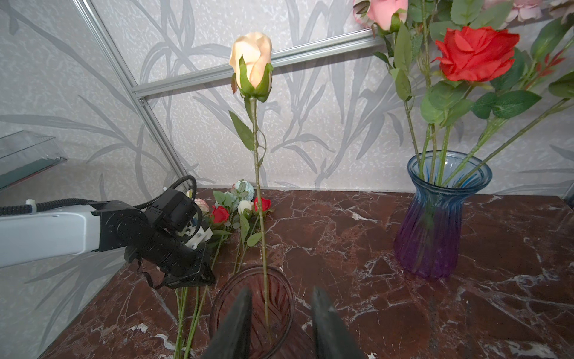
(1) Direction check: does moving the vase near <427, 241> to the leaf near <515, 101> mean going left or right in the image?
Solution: right
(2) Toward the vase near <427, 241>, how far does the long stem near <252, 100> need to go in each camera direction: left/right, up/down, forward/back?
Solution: right: 29.4cm, down: 18.3cm and forward: 13.8cm
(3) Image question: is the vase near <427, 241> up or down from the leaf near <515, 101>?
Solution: down
